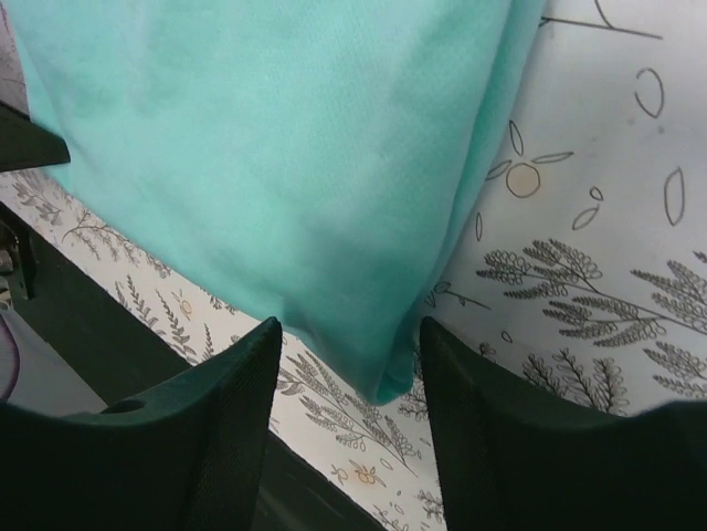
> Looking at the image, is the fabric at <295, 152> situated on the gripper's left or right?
Left
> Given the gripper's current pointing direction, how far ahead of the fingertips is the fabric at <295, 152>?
29 millimeters
